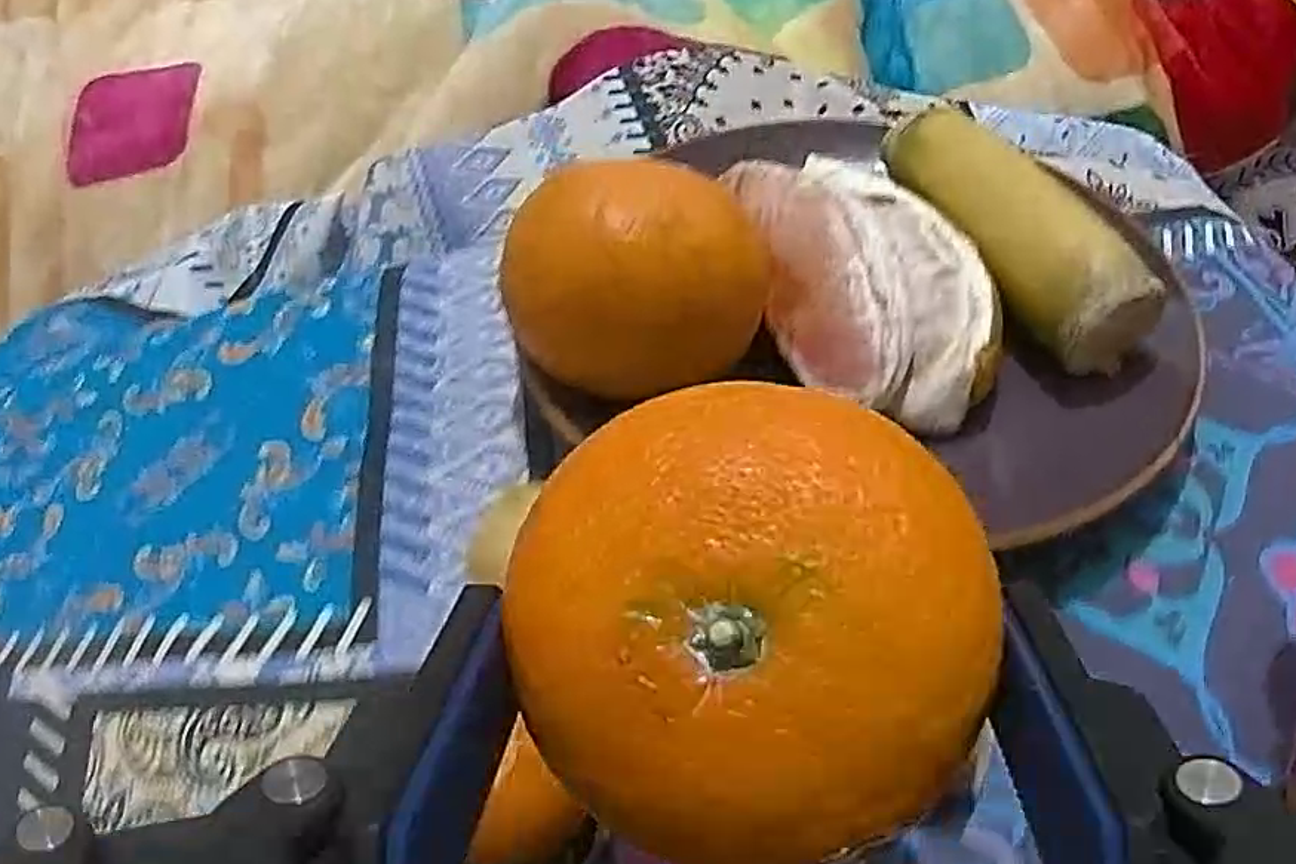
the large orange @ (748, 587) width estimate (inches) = 2.3
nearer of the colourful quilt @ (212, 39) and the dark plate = dark plate
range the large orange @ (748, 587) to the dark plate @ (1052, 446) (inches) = 6.1
